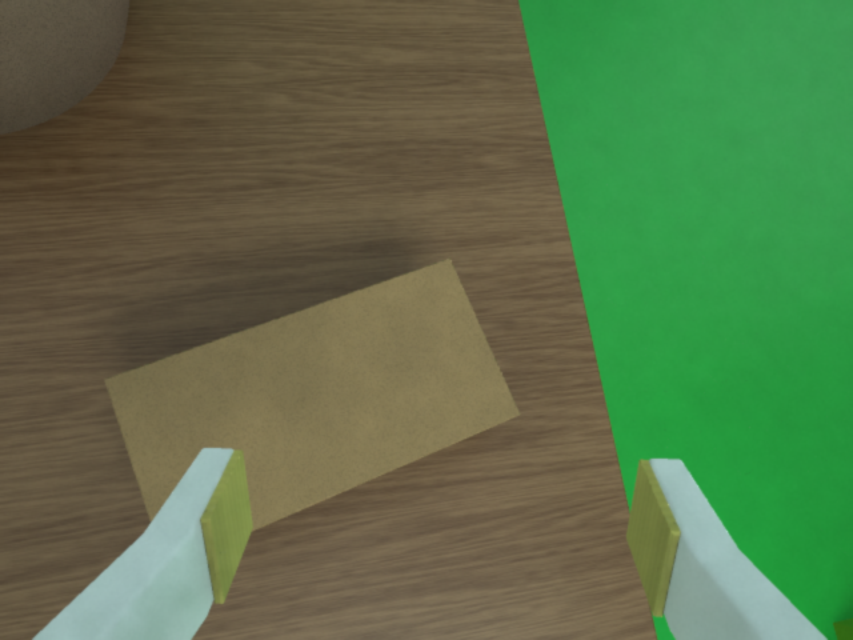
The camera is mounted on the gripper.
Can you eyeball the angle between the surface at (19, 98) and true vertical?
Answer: 12°
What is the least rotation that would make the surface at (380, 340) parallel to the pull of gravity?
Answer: 90°
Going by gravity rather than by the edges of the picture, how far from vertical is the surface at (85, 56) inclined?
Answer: 12°
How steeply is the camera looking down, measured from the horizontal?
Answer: 71°
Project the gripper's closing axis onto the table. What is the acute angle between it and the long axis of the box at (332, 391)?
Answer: 25°
